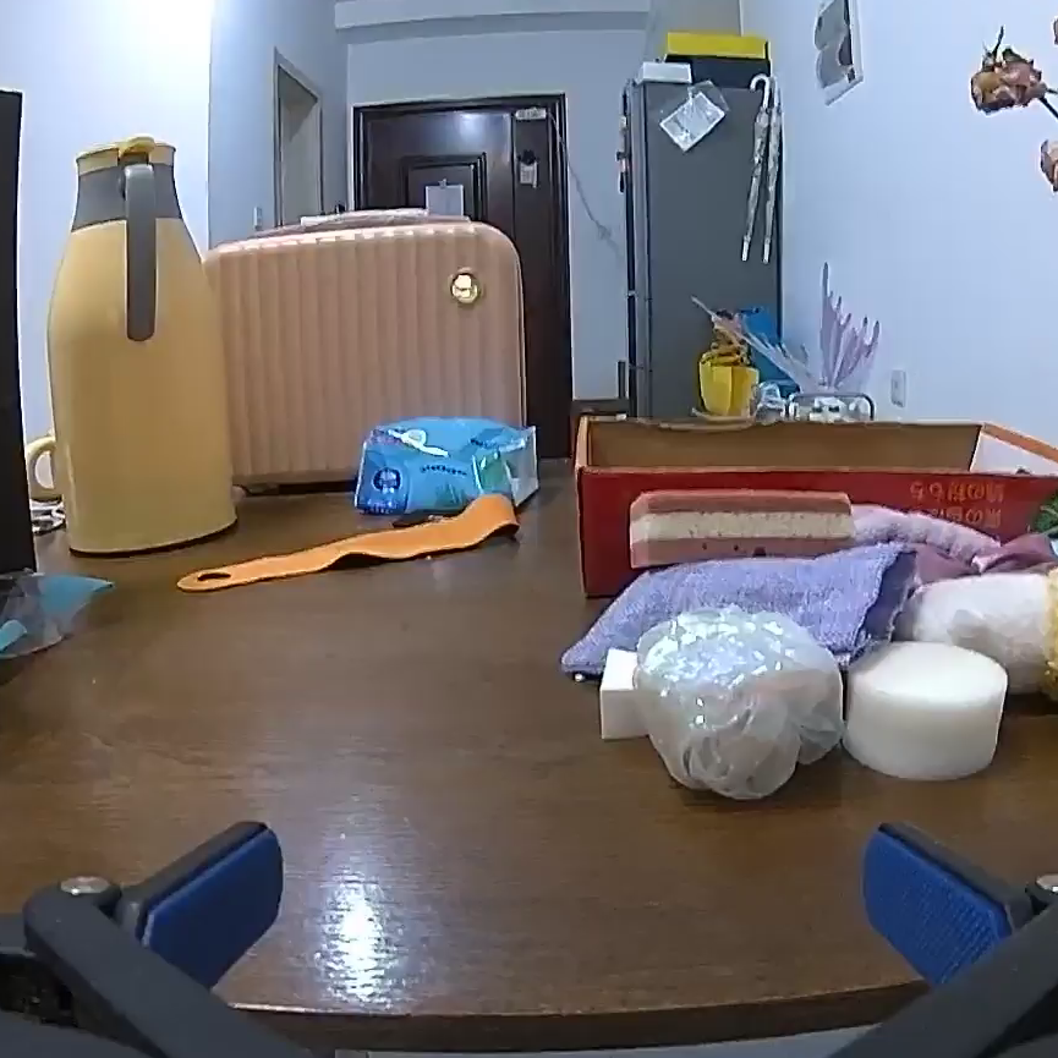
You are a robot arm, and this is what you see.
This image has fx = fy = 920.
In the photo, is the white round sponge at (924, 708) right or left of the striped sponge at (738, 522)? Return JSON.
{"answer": "right"}
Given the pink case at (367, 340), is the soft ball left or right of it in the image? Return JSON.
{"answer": "right"}
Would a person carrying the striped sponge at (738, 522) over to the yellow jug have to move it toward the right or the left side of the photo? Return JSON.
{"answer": "left"}
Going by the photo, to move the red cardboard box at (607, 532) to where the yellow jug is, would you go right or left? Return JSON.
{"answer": "left"}
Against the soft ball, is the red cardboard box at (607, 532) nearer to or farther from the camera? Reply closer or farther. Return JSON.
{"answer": "farther"}
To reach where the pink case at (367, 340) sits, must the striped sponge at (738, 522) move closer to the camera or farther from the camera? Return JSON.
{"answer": "farther"}
